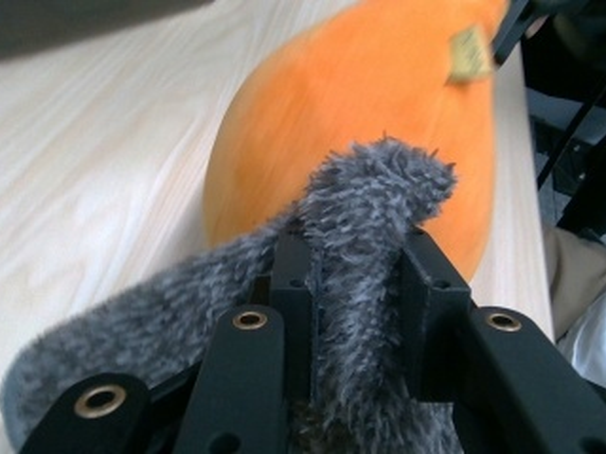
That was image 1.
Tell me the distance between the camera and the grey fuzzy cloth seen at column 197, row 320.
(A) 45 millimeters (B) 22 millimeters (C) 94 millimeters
(C)
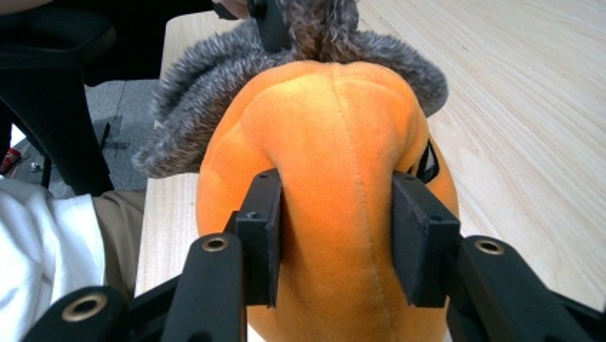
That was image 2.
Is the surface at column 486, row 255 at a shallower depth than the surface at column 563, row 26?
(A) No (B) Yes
(B)
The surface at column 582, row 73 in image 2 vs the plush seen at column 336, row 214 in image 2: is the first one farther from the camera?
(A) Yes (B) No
(A)
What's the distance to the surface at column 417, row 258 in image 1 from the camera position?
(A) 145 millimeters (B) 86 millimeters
(B)
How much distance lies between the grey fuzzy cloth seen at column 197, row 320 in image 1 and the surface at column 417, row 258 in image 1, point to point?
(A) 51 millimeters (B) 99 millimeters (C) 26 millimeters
(A)
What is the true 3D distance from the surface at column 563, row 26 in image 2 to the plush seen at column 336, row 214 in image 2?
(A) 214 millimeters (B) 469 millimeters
(B)
